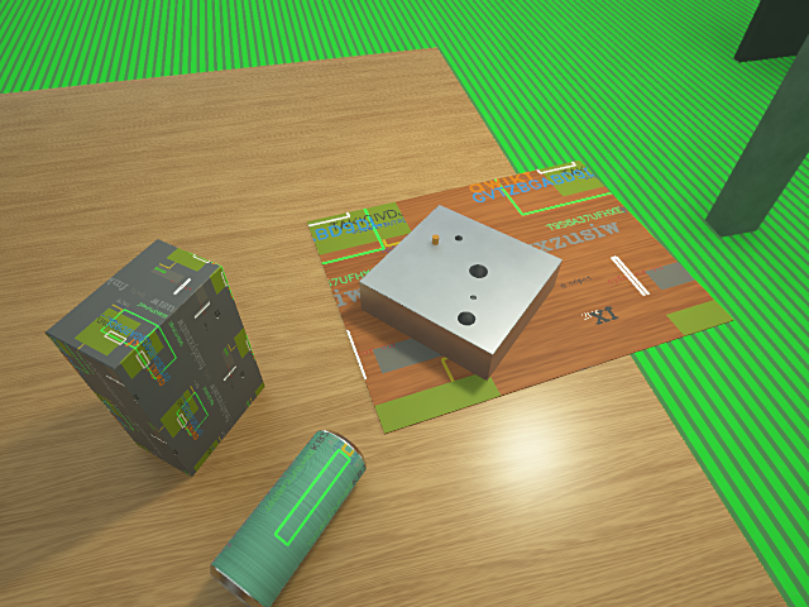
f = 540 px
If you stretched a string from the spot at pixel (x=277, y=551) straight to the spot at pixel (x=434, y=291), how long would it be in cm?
28.0

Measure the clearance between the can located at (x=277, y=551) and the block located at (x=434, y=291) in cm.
14.4

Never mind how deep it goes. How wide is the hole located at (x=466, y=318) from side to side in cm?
1.8

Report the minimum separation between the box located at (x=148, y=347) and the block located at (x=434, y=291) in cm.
13.3

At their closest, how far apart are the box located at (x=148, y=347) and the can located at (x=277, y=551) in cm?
7.8

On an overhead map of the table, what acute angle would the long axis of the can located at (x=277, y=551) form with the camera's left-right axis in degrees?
58

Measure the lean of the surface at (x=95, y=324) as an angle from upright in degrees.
90

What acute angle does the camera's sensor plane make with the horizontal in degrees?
41

